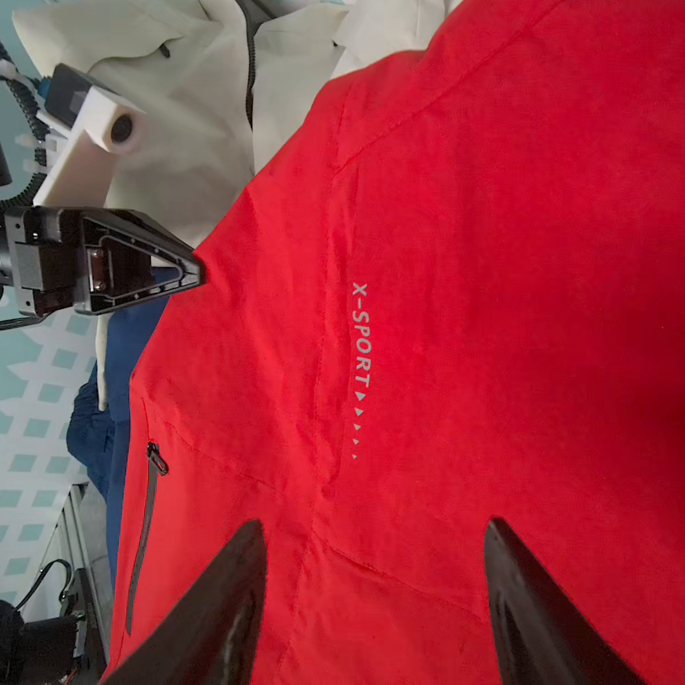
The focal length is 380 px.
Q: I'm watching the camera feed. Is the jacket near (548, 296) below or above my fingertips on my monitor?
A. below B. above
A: B.
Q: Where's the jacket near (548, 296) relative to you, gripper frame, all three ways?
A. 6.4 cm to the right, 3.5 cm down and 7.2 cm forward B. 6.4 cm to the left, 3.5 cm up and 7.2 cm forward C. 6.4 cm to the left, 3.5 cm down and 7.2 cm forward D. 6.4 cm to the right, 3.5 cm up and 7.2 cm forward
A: D.
